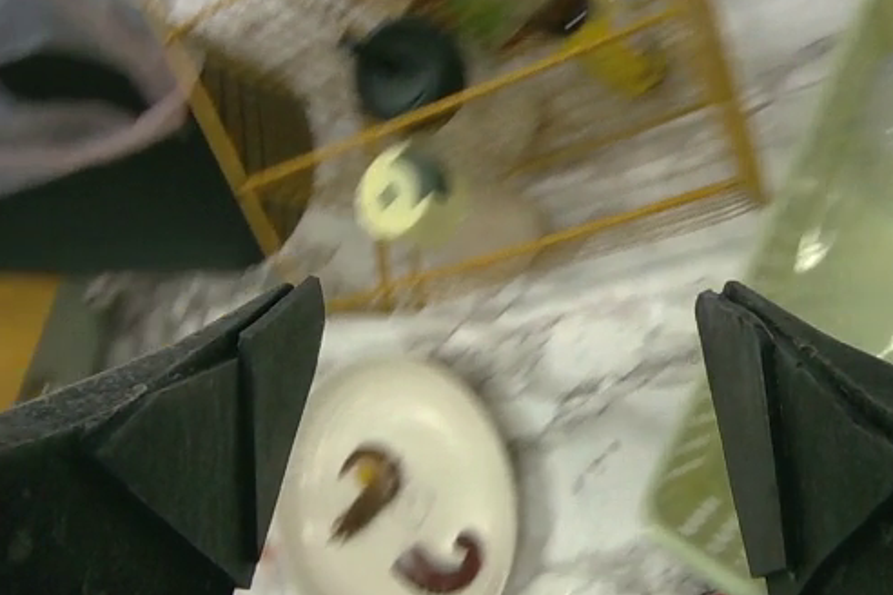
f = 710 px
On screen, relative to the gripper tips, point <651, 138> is higher.
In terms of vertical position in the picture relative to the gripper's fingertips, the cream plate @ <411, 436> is further down.
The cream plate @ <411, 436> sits 390 millimeters from the gripper's fingertips.
